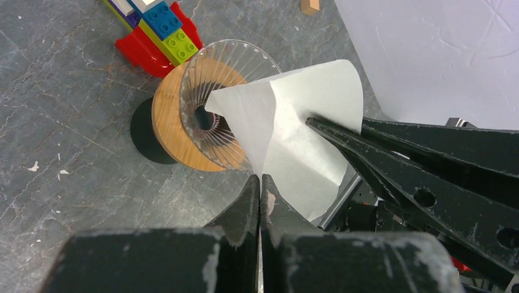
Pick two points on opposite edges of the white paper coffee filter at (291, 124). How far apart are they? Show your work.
True size ≈ 9.0 cm
Endpoints: (278, 74), (315, 218)
Size in pixels = √((315 - 278)² + (218 - 74)²) = 149 px
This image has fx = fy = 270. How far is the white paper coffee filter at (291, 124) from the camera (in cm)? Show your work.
Distance from the camera = focal length × true size / size in pixels = 270 × 9.0 / 149 = 16.3 cm
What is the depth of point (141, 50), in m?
0.316
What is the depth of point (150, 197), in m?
0.335
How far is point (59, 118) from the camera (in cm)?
28.4
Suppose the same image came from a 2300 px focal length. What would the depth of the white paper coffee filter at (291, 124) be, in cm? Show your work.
Distance from the camera = focal length × true size / size in pixels = 2300 × 9.0 / 149 = 138.9 cm
